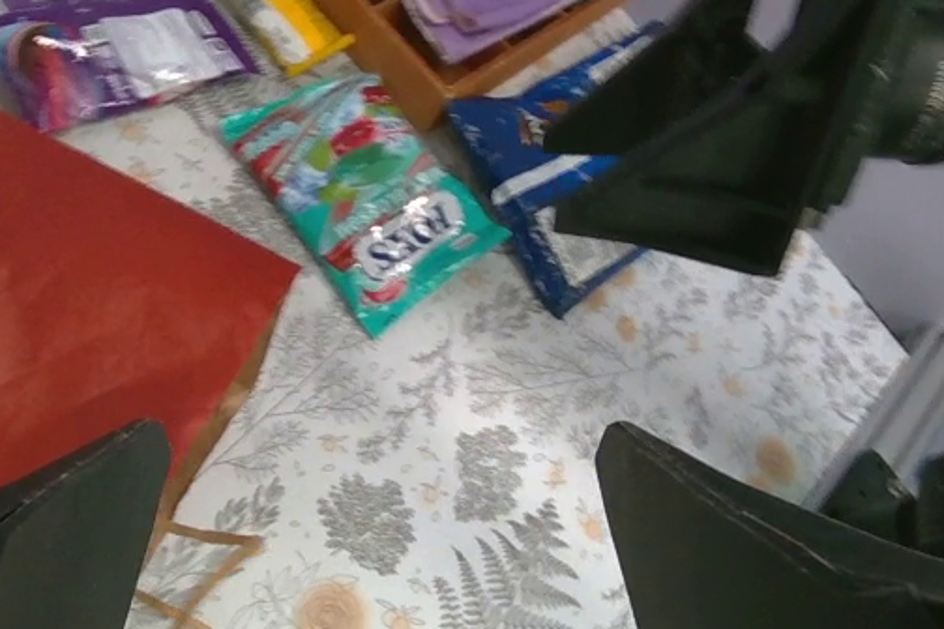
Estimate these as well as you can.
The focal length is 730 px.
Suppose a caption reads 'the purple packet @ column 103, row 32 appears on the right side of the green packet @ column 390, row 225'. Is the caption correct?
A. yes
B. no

B

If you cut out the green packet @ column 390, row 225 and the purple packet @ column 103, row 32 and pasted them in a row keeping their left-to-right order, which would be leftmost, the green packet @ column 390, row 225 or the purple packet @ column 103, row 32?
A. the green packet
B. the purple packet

B

